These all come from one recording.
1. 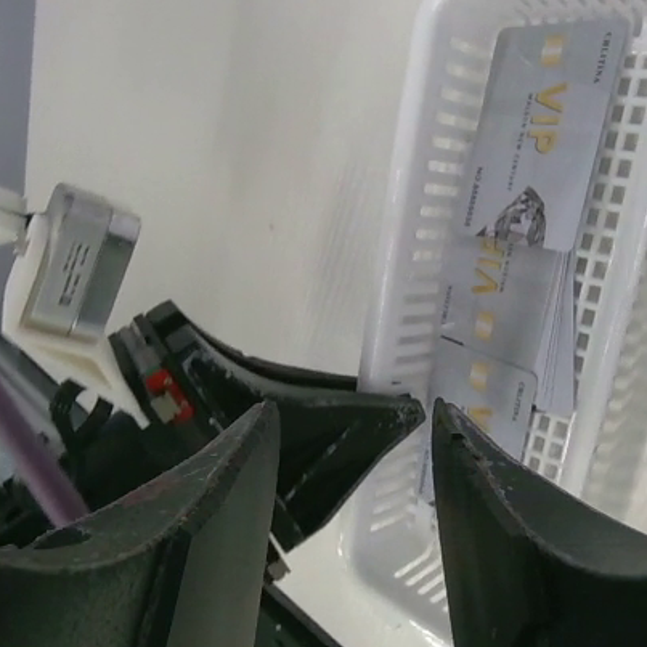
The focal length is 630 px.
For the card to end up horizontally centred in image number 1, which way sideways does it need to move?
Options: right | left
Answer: left
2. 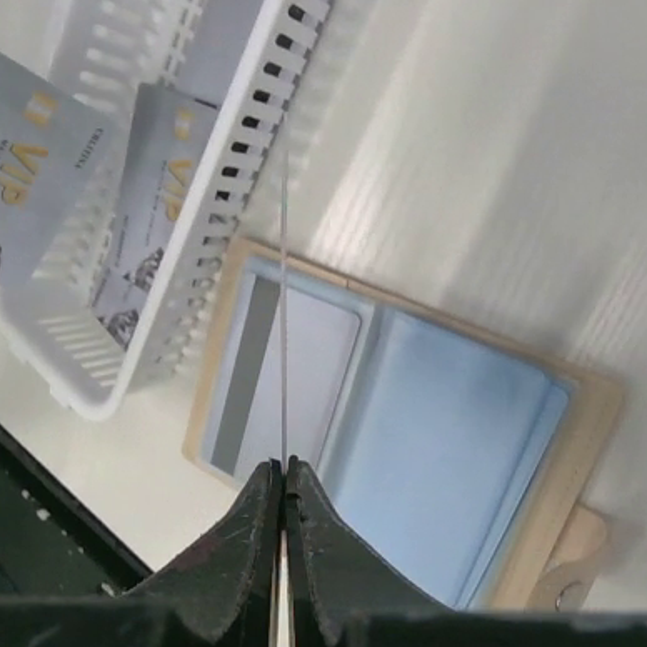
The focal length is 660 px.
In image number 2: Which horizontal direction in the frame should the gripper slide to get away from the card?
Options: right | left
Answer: right
